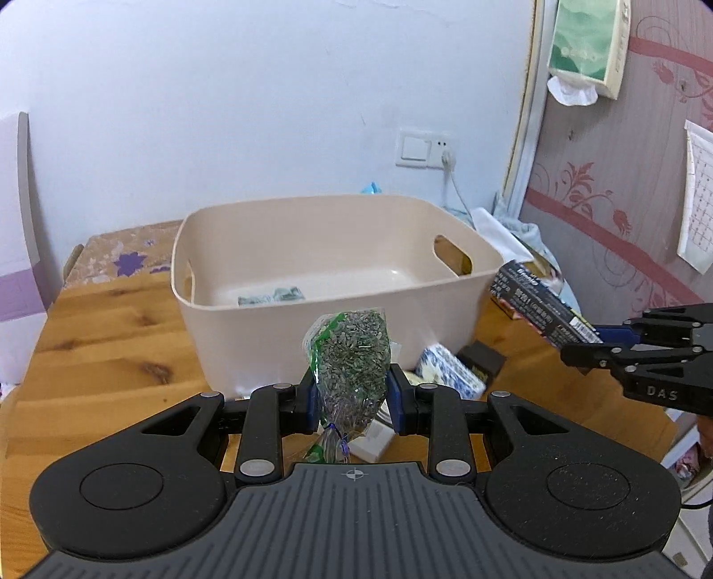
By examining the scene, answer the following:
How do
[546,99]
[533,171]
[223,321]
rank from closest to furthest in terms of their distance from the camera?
1. [223,321]
2. [546,99]
3. [533,171]

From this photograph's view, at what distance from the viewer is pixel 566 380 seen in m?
0.33

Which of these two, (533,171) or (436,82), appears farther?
(533,171)

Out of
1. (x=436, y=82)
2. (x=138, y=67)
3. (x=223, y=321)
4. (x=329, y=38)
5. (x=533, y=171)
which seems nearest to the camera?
(x=223, y=321)

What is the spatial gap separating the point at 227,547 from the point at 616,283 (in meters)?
0.91

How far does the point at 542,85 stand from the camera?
2.250 feet

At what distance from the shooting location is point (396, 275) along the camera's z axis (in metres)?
0.47

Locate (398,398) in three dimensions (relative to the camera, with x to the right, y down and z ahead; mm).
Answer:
(15, 37, 111)

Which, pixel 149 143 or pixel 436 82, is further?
pixel 436 82

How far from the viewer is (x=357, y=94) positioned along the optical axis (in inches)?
23.55

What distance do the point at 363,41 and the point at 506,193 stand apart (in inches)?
24.32

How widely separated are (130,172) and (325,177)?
40.8cm

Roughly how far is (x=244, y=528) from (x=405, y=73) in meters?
0.78

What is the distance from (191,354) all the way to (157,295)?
0.13m

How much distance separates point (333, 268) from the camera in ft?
1.47

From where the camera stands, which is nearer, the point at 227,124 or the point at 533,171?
the point at 227,124

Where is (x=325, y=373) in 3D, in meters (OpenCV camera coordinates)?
(-0.011, 0.031, 0.125)

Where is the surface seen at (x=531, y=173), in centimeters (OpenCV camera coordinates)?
(51.8, -35.0, 83.2)

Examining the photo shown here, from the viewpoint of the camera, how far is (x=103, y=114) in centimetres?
40.6

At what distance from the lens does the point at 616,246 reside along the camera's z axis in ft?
2.07

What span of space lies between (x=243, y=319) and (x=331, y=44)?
0.59 m

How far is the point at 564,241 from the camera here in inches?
30.77

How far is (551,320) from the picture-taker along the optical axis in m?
0.23
